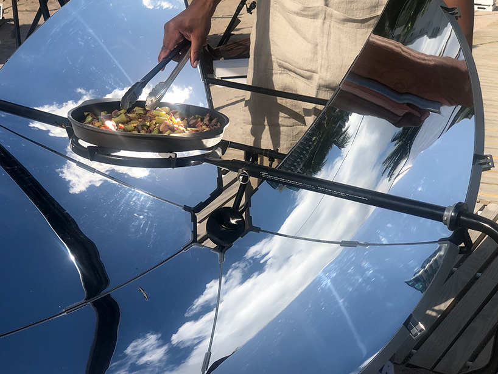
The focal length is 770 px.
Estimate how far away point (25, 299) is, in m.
1.586
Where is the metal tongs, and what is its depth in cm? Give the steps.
Position in the image: (148, 77)
Opposite edges: (120, 106), (188, 40)
Apparent span = √((188 - 120)² + (106 - 40)²) = 95 px
Actual span ≈ 20.4 cm
Distance from the camera = focal length · actual span / apparent span = 770 · 20.4 / 95 = 165.3 cm
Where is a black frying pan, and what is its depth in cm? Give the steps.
Position in the image: (140, 137)
Opposite edges: (71, 123), (222, 135)
Apparent span = √((222 - 71)² + (135 - 123)²) = 151 px
Actual span ≈ 29.4 cm
Distance from the camera = focal length · actual span / apparent span = 770 · 29.4 / 151 = 149.9 cm
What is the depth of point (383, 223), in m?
1.551
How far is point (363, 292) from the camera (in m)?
1.456
